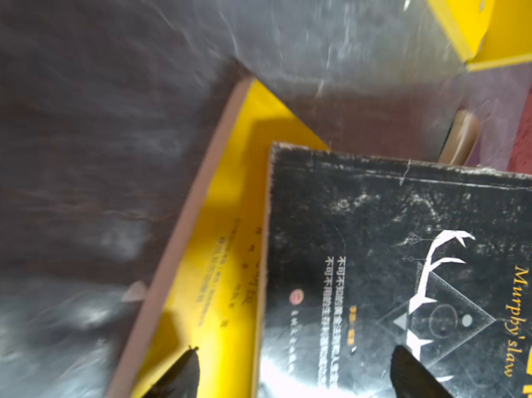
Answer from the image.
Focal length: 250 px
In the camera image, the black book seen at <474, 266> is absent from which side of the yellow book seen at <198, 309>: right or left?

Left.

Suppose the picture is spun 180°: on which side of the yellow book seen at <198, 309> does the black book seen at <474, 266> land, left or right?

Left.

